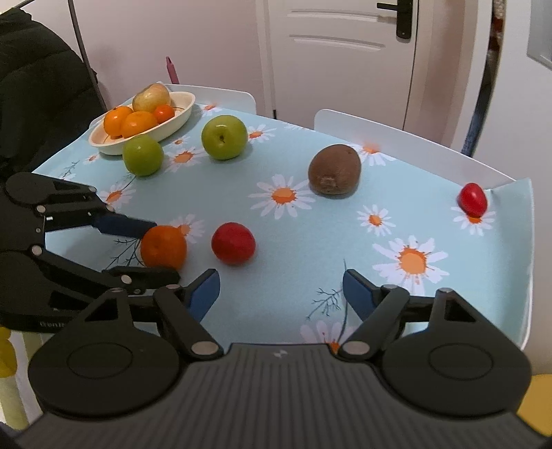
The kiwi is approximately 0.049 m in width.
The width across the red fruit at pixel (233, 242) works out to 0.032 m.
